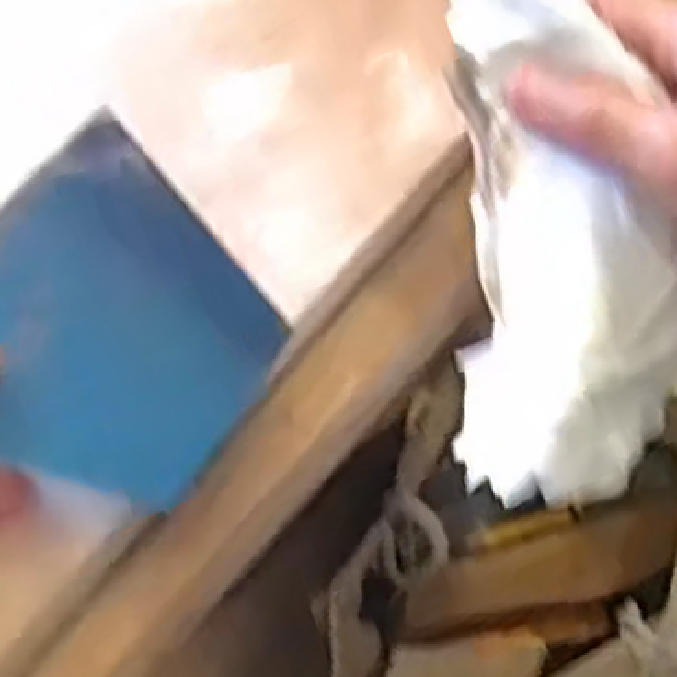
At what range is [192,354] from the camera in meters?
0.414

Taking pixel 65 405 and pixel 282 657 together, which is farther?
pixel 282 657

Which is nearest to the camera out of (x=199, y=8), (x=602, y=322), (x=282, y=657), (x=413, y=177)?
(x=602, y=322)

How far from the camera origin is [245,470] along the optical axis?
42.2 centimetres

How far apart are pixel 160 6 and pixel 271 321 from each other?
0.513 feet

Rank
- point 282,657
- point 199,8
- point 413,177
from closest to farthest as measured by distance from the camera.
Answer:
point 413,177, point 199,8, point 282,657

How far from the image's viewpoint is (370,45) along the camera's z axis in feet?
1.605

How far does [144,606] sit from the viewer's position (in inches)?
15.89

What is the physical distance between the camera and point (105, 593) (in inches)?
15.82

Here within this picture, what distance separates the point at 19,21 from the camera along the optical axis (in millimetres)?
503

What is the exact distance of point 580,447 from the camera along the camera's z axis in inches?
15.47

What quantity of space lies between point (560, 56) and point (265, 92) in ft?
0.448

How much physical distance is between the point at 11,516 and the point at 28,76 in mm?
187

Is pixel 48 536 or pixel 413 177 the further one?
pixel 413 177

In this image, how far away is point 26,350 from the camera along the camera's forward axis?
0.397 metres

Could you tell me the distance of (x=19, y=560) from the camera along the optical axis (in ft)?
1.283

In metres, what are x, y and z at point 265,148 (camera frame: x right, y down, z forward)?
(-0.026, -0.069, 0.468)

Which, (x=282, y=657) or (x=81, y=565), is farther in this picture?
(x=282, y=657)

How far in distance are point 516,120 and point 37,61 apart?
19.9cm

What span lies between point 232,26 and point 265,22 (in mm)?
13

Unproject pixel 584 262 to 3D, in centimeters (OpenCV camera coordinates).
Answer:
(7.6, -2.4, 39.6)

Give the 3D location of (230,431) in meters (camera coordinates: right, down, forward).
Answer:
(-0.034, 0.030, 0.415)

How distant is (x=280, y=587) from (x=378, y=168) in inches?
10.98
